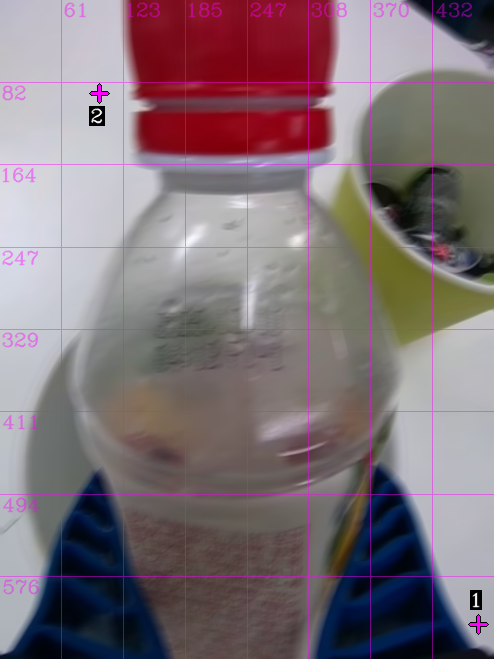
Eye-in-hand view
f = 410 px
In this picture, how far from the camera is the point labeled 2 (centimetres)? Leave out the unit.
54
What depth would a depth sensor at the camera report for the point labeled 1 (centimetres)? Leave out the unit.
40
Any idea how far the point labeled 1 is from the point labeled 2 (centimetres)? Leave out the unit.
76
